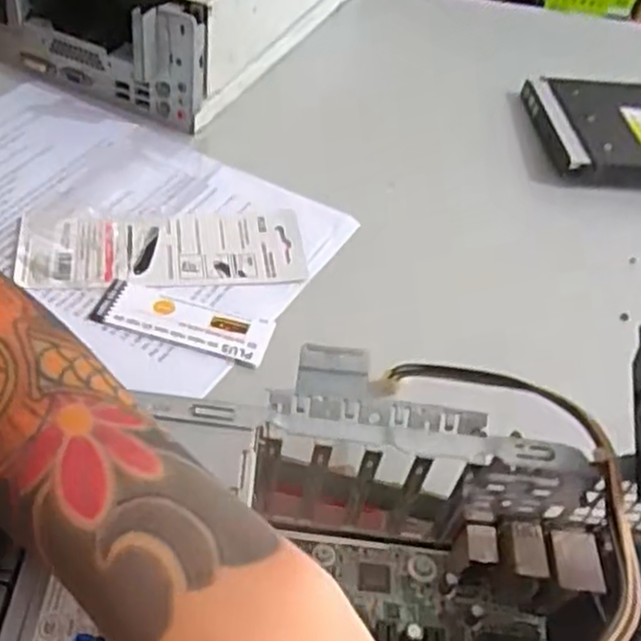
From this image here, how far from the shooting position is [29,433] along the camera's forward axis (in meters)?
0.20

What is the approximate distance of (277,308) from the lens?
45.2 cm

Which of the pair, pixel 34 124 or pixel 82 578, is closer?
pixel 82 578

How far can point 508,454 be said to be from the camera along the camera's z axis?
28.6 cm

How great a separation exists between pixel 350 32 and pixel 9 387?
638mm

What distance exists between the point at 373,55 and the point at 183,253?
1.276 ft

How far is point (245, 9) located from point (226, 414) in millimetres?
399

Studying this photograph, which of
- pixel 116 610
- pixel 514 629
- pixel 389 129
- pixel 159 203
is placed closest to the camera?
pixel 116 610

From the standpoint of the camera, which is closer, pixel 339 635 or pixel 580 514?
pixel 339 635

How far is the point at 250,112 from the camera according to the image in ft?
2.14

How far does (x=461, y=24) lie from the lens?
0.80 metres

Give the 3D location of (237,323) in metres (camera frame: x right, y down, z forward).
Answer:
(-0.052, 0.003, 0.437)

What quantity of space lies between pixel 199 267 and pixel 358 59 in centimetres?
37.9

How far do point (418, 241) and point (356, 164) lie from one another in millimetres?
225

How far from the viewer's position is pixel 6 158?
53.2 centimetres

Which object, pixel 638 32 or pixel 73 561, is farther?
pixel 638 32

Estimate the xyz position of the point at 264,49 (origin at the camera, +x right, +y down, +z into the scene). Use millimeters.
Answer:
(-51, -224, 640)

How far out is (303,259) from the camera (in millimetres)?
487

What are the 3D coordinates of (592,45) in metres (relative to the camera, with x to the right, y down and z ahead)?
(0.261, -0.269, 0.814)

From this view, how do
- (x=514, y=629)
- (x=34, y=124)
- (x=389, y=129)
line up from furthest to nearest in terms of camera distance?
(x=389, y=129) → (x=34, y=124) → (x=514, y=629)

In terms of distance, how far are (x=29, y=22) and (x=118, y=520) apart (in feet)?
1.82

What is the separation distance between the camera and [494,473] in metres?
0.31

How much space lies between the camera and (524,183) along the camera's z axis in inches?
23.28
